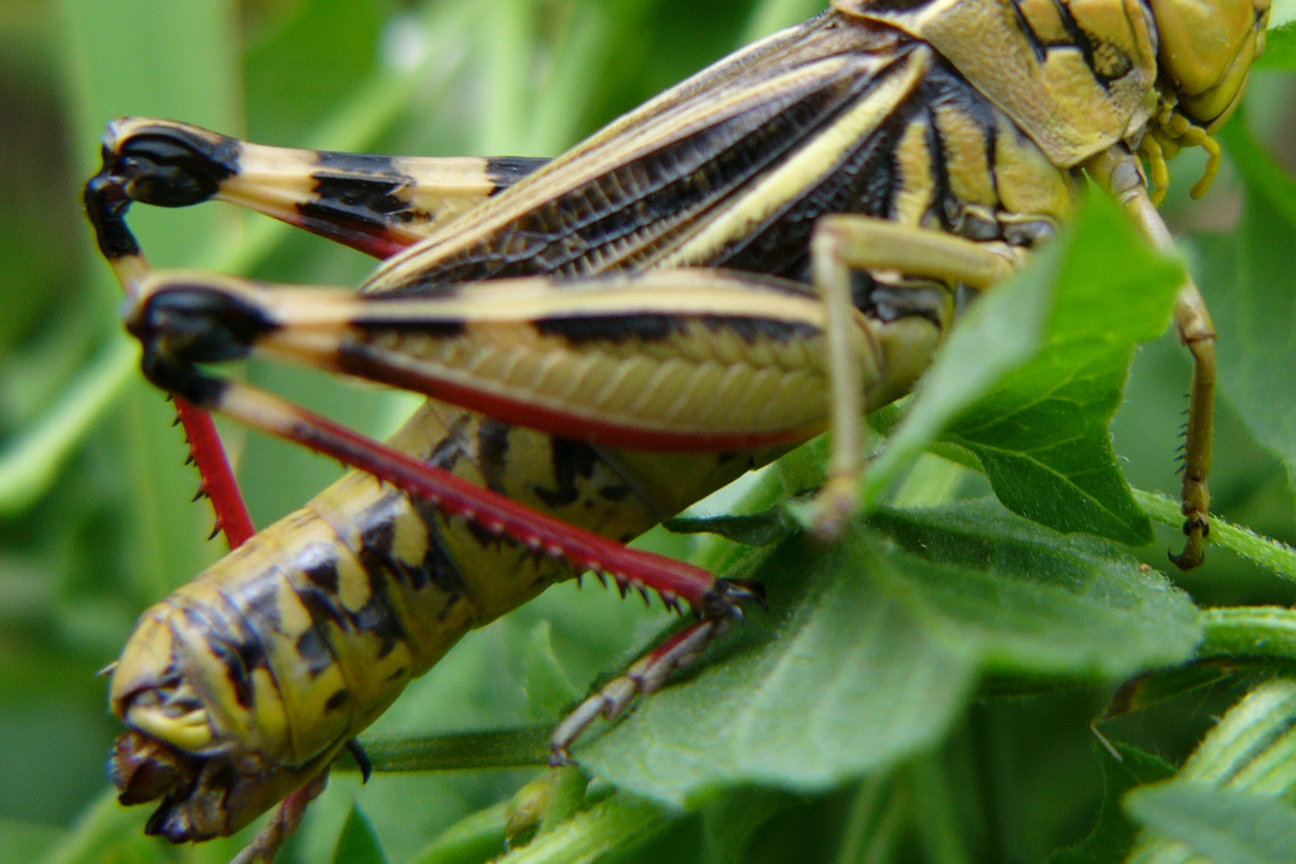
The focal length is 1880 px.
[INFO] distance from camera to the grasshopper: 5 centimetres
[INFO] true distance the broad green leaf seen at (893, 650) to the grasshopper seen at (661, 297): 1 centimetre
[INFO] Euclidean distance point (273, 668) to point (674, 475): 1 centimetre
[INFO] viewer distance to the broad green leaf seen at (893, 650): 4 centimetres
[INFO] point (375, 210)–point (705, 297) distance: 1 centimetre
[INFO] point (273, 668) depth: 4 centimetres
